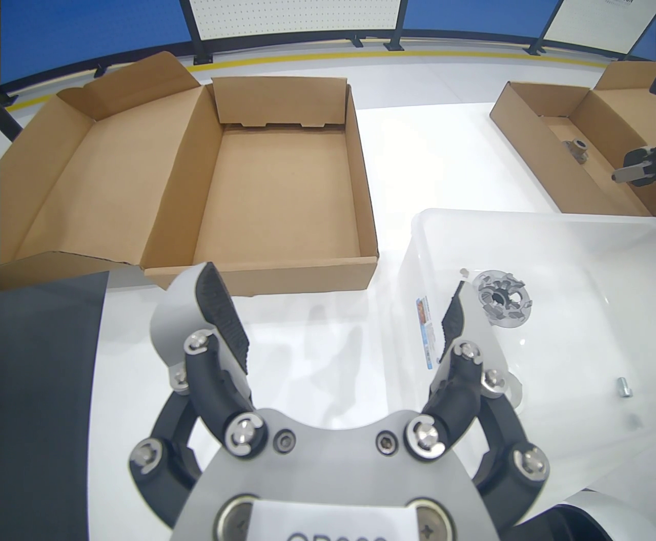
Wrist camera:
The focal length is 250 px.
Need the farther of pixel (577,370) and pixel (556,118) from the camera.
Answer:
Pixel (556,118).
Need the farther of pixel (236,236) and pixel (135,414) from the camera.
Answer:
Pixel (236,236).
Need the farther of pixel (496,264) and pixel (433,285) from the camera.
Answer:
Pixel (496,264).
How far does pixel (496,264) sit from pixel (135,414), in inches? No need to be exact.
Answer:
Approximately 17in.
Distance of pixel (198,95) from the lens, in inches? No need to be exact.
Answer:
Approximately 13in.
